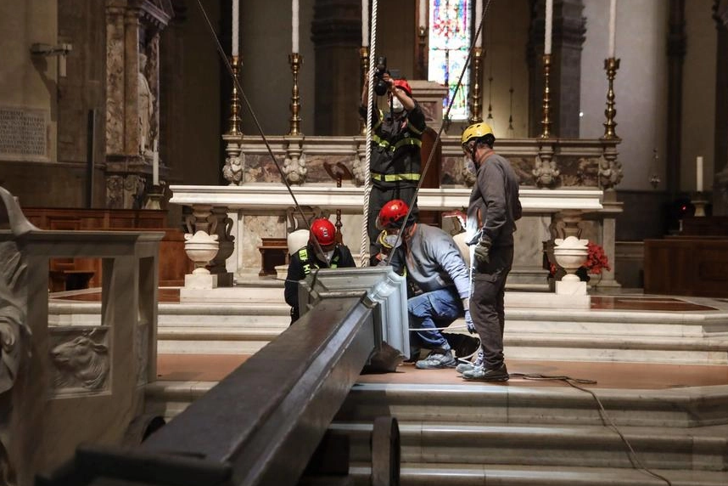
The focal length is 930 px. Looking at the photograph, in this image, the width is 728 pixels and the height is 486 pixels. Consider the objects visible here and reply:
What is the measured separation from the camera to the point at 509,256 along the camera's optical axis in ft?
20.0

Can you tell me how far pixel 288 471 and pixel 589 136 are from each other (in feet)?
64.6

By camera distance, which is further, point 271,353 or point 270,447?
point 271,353

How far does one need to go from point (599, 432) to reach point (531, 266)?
22.0 feet

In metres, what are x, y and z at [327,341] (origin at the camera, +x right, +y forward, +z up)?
(-0.14, 3.58, -0.38)

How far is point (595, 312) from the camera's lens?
8.11m

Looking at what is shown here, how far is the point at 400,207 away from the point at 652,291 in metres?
6.81

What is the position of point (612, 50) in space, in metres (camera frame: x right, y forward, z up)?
(2.97, 11.19, 2.30)

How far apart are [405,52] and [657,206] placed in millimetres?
7493

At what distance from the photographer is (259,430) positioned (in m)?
2.30

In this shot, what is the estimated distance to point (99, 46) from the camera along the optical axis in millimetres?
15766

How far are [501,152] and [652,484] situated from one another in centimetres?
887

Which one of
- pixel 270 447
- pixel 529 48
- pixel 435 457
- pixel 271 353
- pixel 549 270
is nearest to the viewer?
pixel 270 447

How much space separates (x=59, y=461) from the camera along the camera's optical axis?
554 cm

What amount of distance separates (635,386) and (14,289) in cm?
394

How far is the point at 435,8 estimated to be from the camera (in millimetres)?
23730

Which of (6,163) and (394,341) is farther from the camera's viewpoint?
(6,163)

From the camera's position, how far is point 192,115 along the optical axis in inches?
859

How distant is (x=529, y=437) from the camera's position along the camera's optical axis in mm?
5315

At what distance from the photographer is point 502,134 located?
23.5 meters

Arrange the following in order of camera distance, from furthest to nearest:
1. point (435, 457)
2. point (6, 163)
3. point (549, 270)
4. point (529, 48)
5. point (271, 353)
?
point (529, 48)
point (6, 163)
point (549, 270)
point (435, 457)
point (271, 353)

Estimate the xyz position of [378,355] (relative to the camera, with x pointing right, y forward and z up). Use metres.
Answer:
(0.09, 6.11, -0.74)

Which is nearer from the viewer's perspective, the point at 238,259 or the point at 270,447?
the point at 270,447
